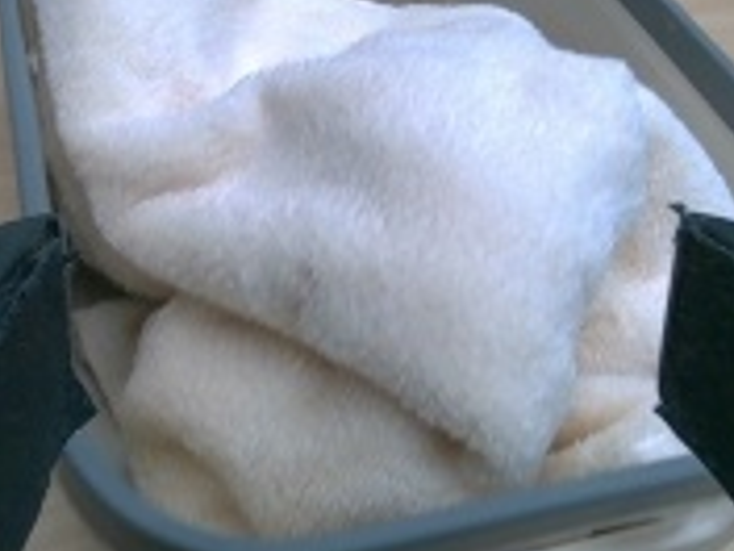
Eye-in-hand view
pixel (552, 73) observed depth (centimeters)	21
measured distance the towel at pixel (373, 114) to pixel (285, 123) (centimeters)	2
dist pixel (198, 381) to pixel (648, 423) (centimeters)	9
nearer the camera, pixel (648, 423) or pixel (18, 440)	pixel (18, 440)
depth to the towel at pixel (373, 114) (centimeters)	19
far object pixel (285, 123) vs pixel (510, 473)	pixel (285, 123)
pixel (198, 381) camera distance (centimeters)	19
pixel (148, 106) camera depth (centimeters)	21
